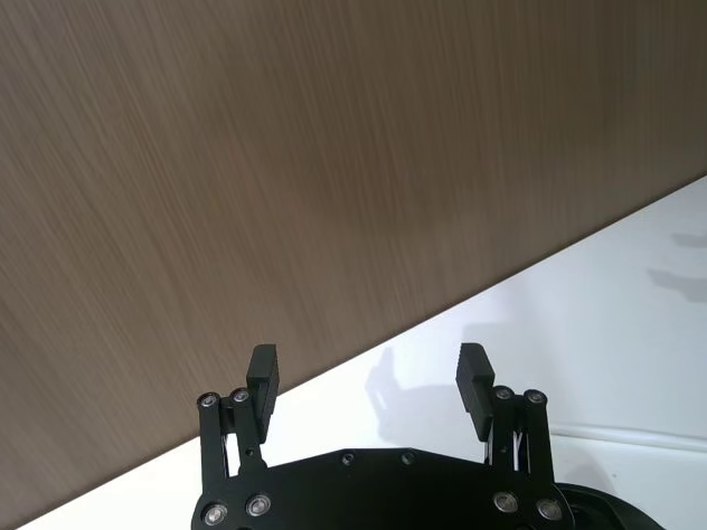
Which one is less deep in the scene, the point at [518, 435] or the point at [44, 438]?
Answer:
The point at [518, 435], I think.
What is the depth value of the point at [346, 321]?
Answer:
Maybe 16.9 inches.
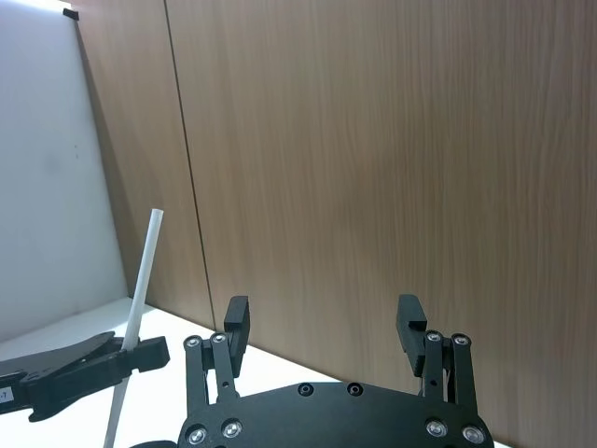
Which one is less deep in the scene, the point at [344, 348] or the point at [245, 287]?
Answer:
The point at [344, 348], I think.
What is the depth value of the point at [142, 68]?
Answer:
Maybe 26.6 inches.
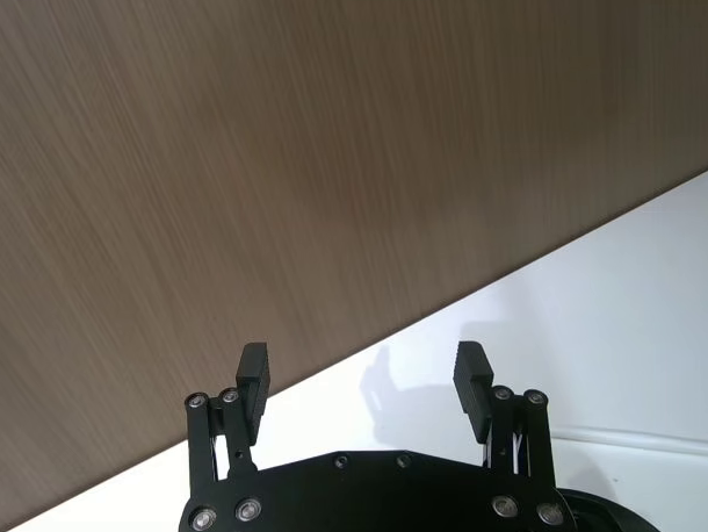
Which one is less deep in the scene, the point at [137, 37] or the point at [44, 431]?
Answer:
The point at [137, 37], I think.
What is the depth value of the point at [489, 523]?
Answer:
Maybe 4.2 inches.
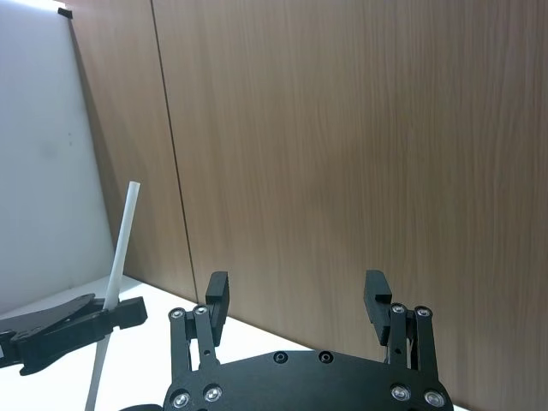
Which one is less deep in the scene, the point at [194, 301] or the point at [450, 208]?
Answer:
The point at [450, 208], I think.
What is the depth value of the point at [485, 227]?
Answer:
Maybe 13.3 inches.
